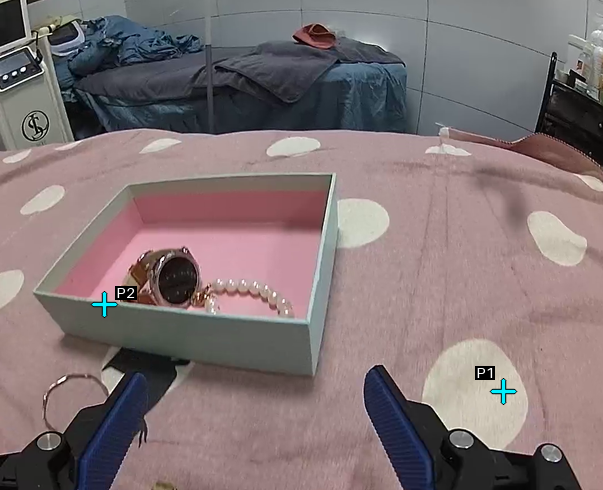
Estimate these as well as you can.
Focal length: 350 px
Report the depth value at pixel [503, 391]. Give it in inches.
~6.1 inches

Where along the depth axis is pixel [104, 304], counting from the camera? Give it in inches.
~6.9 inches

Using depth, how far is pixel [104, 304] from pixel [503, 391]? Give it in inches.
~9.3 inches

